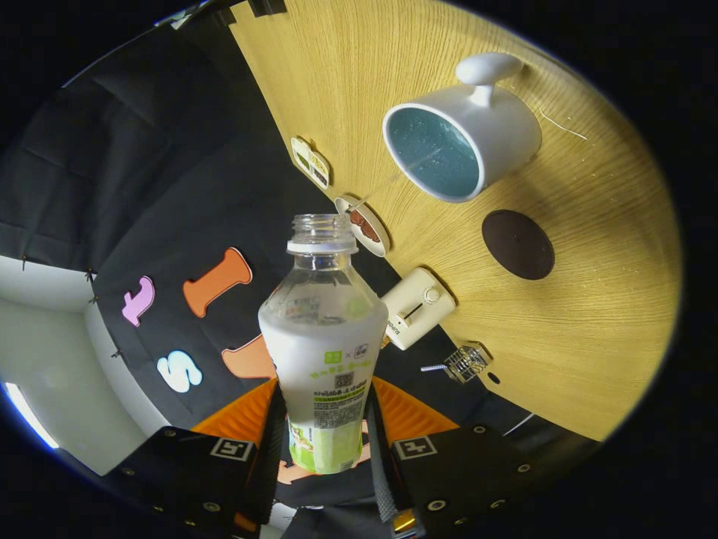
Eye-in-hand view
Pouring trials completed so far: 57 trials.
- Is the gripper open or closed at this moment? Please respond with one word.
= Closed
- I need to know: is the dial located at (433, 295) over 40 inches from the camera? Write 1 for yes and 0 for no.
= 0
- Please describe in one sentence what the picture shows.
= A wide-angle view shows a gripper with orange and black fingers holding a clear plastic bottle near a wooden table, on which a white mug with a blue-green interior and several other items are placed.
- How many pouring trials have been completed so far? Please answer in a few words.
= 57 trials
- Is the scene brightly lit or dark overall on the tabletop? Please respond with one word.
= Bright
